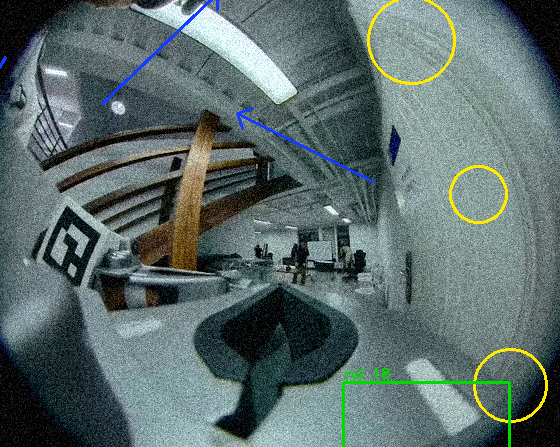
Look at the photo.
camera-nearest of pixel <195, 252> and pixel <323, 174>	pixel <195, 252>
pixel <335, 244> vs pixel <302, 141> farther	pixel <335, 244>
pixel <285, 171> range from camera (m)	1.88
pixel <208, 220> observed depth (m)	0.95
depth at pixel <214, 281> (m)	0.12
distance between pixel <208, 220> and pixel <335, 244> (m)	4.72
